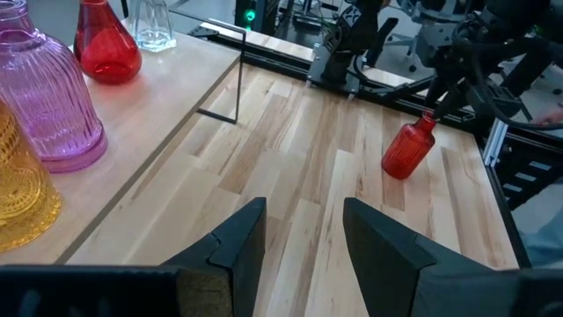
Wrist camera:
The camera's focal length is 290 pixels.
Relative to my fingers, the red vase @ (413,142) is on my right.
Moving straight along its axis, the tool tip reaches the level of the red vase @ (413,142) after 14.3 inches.
